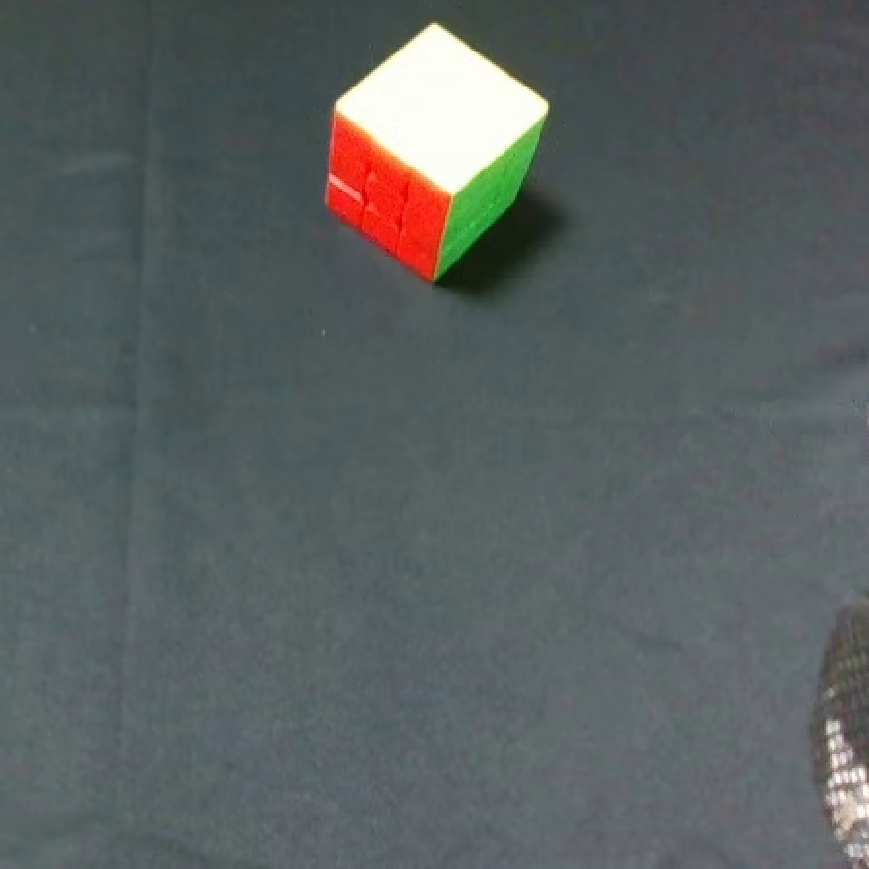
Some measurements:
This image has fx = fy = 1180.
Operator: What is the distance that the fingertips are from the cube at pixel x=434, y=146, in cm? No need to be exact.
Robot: The distance from the fingertips to the cube at pixel x=434, y=146 is 24 centimetres.
